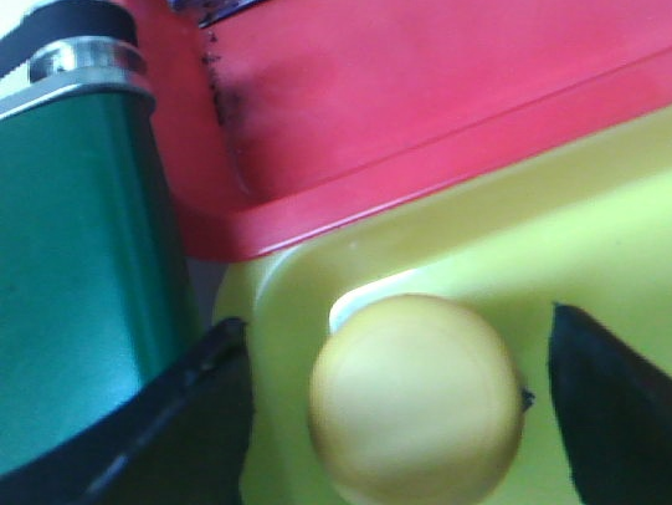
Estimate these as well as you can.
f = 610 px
- Where does the yellow button at [417, 398] sit relative to the end effector, in its frame, along all three axes? Give it in cm.
- right 0.1 centimetres, down 0.1 centimetres, back 1.0 centimetres
- Relative to the gripper, how far over to the left or right is the yellow tray at [646, 281]? Give it in cm.
- right 7.0 centimetres
- Sideways, where's the red tray at [497, 46] compared to the fingertips? Give it in cm.
- right 3.1 centimetres
